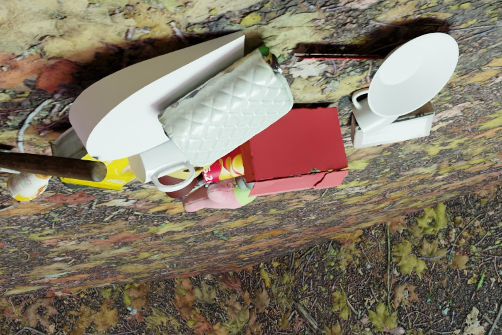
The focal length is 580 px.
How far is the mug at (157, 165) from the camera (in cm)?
96.0
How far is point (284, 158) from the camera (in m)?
1.126
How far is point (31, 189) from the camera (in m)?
1.065
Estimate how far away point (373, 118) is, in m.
1.122
